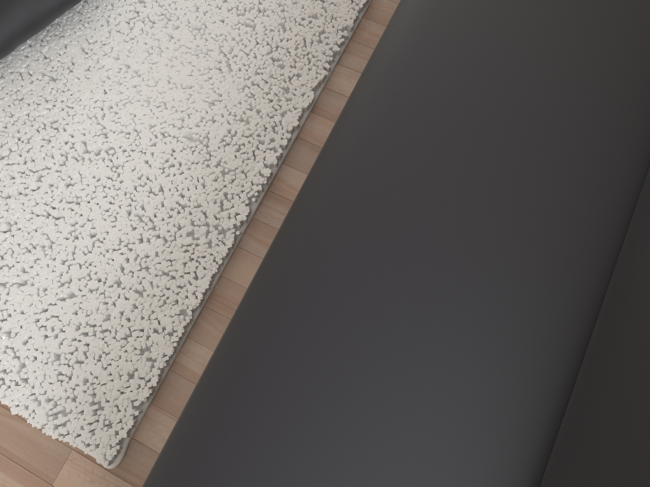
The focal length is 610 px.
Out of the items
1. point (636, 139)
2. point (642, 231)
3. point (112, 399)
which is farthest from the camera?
point (112, 399)

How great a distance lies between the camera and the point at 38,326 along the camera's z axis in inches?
62.1

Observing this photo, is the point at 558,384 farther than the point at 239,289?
No

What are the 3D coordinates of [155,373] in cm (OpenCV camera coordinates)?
(-41, 31, 153)

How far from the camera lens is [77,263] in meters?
1.61

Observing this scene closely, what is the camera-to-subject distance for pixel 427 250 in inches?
43.5

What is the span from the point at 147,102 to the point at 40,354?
2.33ft

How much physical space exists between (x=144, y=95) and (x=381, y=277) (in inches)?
39.1

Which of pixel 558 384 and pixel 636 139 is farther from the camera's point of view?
pixel 636 139

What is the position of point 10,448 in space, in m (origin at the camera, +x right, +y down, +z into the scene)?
(-0.75, 0.48, 1.55)

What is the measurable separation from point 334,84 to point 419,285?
2.71 ft

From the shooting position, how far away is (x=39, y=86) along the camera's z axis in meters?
1.73

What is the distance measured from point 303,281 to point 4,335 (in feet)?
2.96

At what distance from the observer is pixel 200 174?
164 centimetres

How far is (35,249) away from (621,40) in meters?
1.47

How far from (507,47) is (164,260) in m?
0.98

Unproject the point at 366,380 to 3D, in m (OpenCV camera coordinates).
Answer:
(0.07, 0.23, 1.06)

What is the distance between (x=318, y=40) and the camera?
5.62ft

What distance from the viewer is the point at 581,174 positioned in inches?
44.0

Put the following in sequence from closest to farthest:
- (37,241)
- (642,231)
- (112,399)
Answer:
1. (642,231)
2. (112,399)
3. (37,241)

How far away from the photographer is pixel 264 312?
110 centimetres

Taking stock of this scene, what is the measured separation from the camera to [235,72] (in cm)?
171
